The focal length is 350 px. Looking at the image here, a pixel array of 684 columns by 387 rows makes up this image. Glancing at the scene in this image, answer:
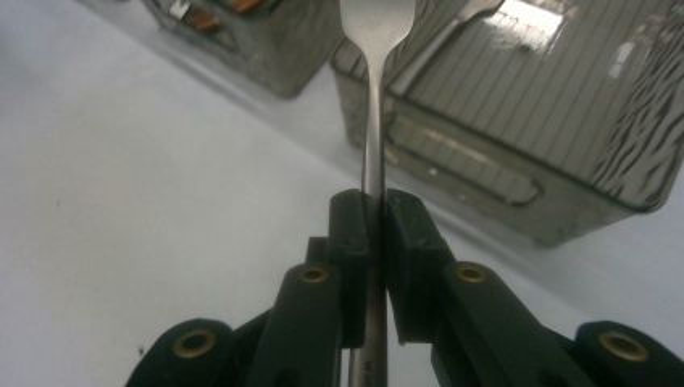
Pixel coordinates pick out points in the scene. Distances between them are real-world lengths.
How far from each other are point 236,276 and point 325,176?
3.35 inches

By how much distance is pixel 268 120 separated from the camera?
0.833 feet

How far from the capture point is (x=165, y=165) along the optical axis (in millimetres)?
250

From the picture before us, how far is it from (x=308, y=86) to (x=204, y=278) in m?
0.152

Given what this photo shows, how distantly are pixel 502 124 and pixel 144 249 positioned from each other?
252 mm

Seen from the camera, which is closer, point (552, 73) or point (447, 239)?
point (447, 239)

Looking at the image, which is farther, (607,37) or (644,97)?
(607,37)

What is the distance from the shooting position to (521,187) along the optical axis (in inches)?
6.59

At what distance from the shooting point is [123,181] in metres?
0.249

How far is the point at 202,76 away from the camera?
27.3 centimetres

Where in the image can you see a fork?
[373, 121]

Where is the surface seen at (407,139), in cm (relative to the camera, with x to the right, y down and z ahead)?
(3.6, -2.9, 19.0)

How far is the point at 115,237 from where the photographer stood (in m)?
0.235

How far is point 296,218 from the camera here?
0.227 m

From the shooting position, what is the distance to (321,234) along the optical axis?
0.222 meters

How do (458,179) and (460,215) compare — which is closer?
(458,179)

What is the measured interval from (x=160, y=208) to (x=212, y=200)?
37 millimetres

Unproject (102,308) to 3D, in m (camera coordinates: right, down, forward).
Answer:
(-0.151, 0.073, 0.220)
